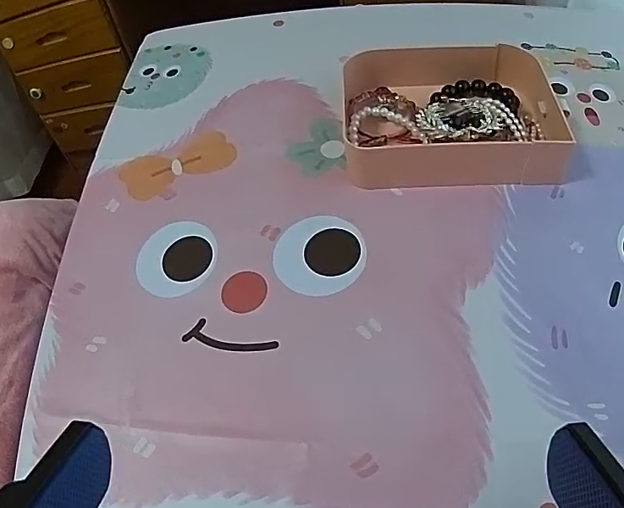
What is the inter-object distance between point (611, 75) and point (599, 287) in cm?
26.9

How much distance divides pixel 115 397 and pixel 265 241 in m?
0.16

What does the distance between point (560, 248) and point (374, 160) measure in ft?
0.51

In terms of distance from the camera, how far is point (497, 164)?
0.38 meters

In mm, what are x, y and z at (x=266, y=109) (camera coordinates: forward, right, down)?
(480, -43, -136)

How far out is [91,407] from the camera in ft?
1.11

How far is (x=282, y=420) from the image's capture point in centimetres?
31.9

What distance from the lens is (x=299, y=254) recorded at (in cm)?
38.6

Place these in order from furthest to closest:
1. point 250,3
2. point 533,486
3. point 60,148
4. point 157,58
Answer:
point 60,148
point 250,3
point 157,58
point 533,486

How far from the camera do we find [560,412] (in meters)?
0.29

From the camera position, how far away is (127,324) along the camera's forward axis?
14.67 inches

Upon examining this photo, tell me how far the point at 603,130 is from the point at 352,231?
25.9cm

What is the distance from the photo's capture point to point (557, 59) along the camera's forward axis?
481 mm

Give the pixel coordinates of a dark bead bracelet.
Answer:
(475, 89)

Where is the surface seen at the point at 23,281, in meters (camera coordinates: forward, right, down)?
(0.610, -0.379, 0.033)

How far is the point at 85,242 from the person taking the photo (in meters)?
0.42

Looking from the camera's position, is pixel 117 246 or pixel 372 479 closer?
pixel 372 479

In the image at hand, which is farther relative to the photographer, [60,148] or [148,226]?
[60,148]

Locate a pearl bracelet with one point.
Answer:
[386,115]

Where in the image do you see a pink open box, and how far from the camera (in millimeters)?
[454, 168], 385 millimeters
